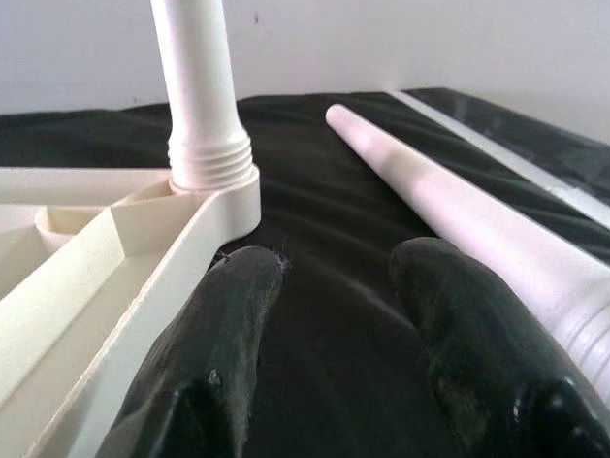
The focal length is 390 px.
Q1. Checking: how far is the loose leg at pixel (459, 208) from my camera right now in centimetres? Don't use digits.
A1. Twenty-five centimetres

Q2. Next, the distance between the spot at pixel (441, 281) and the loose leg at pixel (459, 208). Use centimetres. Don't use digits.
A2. Eighteen centimetres

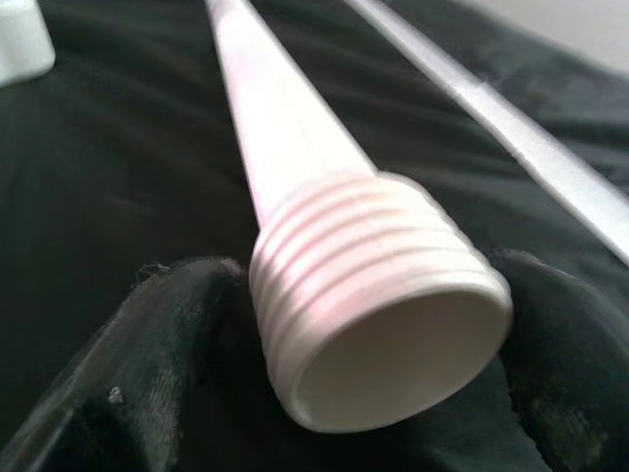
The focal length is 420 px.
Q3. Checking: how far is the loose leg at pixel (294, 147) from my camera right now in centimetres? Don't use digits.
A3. Twelve centimetres

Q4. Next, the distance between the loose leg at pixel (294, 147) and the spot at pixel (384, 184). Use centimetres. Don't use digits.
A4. Four centimetres

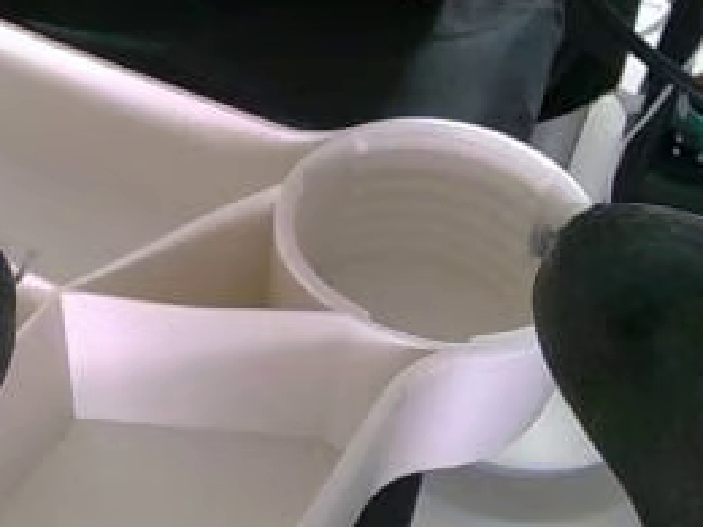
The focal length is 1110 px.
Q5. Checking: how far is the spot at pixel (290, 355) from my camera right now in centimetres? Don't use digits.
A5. Nineteen centimetres

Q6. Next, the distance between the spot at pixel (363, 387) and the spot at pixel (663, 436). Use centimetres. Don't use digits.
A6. Eleven centimetres

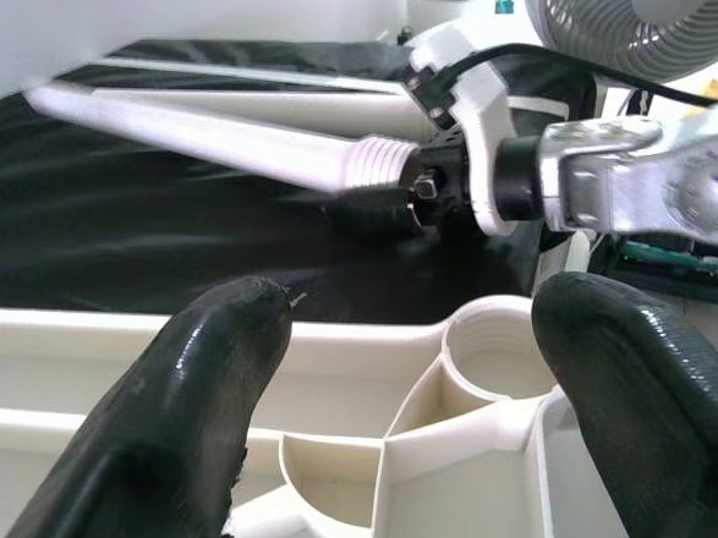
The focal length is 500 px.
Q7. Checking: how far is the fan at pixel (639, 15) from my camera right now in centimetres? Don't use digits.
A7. Forty-two centimetres

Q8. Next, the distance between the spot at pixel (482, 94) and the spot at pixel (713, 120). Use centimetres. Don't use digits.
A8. Ten centimetres

